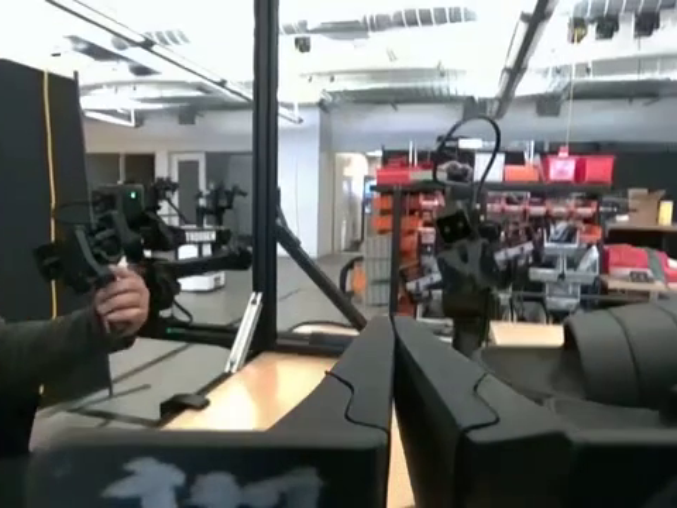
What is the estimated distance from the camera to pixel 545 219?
7.032 feet

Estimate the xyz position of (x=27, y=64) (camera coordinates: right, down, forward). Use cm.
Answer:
(-153.7, -93.7, 224.5)

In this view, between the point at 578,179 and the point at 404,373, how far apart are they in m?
2.311

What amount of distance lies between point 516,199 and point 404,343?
2.300 meters

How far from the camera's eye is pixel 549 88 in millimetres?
4403

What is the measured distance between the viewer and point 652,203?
3.249m

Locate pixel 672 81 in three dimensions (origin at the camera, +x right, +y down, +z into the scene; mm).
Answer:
(3113, -1612, 4155)

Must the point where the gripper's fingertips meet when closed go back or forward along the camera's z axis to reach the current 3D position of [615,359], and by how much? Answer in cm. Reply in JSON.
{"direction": "forward", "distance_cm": 12.9}

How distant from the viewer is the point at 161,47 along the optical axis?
177.03 inches

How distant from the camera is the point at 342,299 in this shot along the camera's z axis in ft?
2.661

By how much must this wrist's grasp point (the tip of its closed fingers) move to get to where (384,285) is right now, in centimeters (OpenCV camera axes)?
(27.2, 17.7, 270.0)

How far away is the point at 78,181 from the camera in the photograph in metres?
2.493

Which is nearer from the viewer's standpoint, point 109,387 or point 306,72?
point 109,387

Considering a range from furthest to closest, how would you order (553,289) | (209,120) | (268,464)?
(209,120) → (553,289) → (268,464)

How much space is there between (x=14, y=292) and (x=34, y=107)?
0.924 metres

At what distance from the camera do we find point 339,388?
68mm

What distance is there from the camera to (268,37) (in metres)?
0.770

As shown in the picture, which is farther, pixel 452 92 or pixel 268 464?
pixel 452 92

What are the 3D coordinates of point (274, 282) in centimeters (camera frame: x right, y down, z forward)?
(-11.6, 5.3, 82.8)

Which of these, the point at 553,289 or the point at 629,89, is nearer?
the point at 553,289

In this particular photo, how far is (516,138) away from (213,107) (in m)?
3.227

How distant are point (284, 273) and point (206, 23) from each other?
13.177 feet

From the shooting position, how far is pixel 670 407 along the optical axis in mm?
215

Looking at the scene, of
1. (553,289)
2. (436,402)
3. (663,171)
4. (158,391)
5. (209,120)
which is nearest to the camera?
(436,402)

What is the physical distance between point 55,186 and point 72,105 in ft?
1.502

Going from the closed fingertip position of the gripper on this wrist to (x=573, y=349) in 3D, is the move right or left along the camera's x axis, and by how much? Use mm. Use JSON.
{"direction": "right", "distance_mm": 154}

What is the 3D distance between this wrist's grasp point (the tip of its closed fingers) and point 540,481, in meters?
0.070
